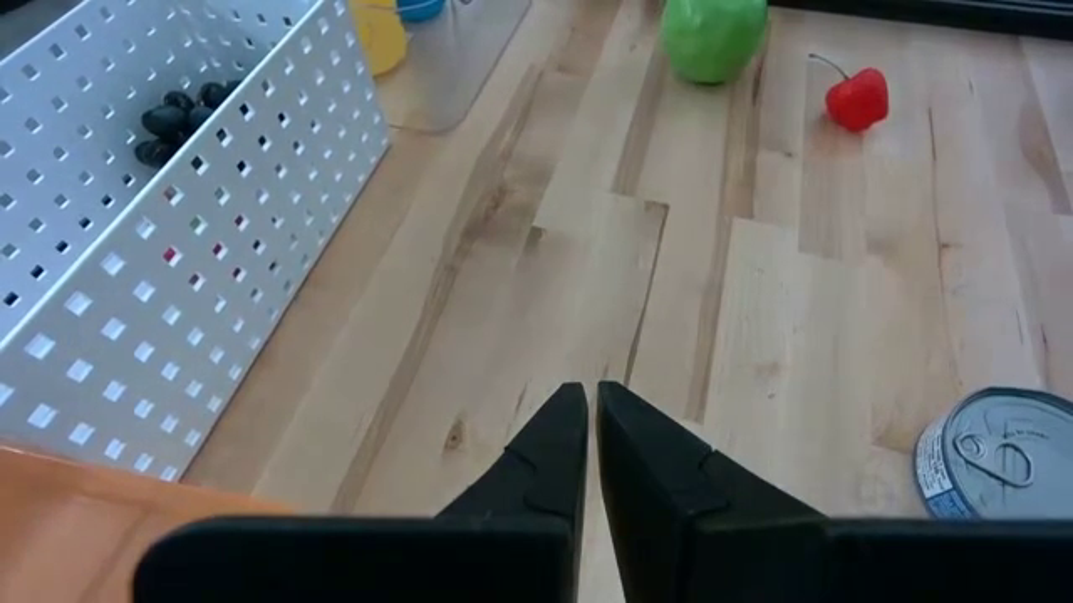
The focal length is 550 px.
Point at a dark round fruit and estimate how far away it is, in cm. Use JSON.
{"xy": [165, 118], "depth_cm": 34.0}
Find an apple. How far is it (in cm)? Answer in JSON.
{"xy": [710, 27], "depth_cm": 40.2}
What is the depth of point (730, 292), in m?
0.34
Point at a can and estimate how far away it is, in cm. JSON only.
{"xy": [996, 446], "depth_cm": 25.2}
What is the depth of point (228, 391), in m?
0.30
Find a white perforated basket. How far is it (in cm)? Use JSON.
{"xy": [158, 260], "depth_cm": 23.9}
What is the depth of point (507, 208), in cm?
38.1
